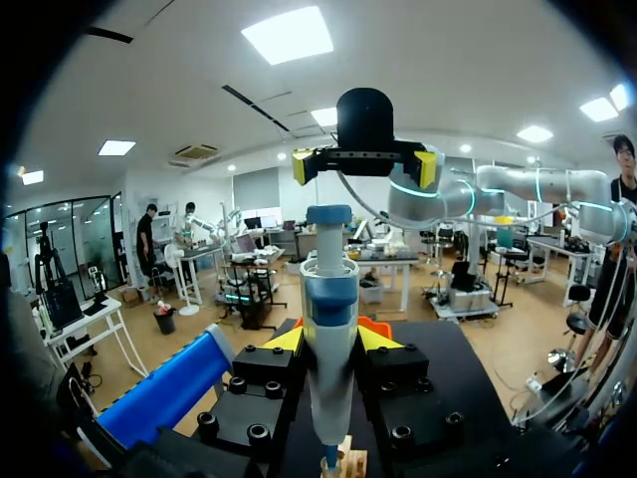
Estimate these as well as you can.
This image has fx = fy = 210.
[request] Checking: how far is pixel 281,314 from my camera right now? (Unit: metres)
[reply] Depth: 2.421 m.
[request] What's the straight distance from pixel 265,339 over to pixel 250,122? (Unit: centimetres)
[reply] That's roughly 288.9 cm.
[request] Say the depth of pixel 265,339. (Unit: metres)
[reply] 1.879 m from the camera.
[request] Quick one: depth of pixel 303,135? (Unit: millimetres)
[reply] I'd estimate 3504 mm.
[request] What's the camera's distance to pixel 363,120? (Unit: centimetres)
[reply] I'd say 21.0 cm.
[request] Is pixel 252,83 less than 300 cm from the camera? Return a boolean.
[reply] true
